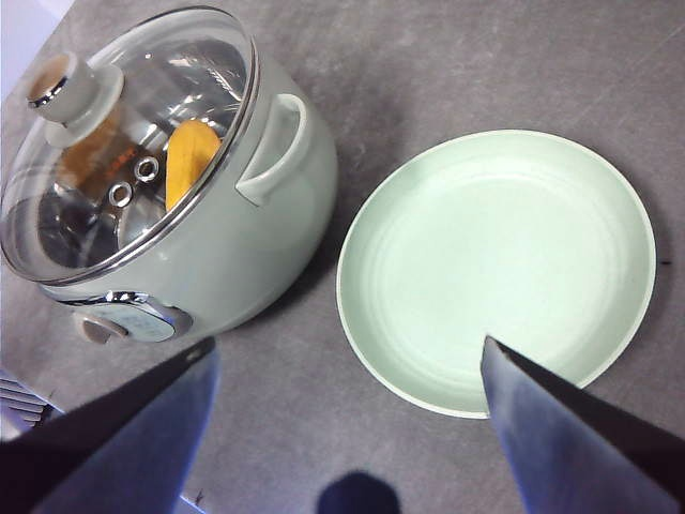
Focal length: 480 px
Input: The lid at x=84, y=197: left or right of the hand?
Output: left
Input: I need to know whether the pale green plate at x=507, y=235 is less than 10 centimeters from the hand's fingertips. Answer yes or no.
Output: no
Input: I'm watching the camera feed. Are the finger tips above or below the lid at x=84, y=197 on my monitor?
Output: below
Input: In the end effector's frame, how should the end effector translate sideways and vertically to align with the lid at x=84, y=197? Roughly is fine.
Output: left by 22 centimeters, then down by 3 centimeters
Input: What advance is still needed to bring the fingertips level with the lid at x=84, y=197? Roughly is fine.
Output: ~27 centimeters
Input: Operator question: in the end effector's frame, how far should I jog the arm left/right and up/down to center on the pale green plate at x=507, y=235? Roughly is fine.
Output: right by 11 centimeters, then down by 3 centimeters
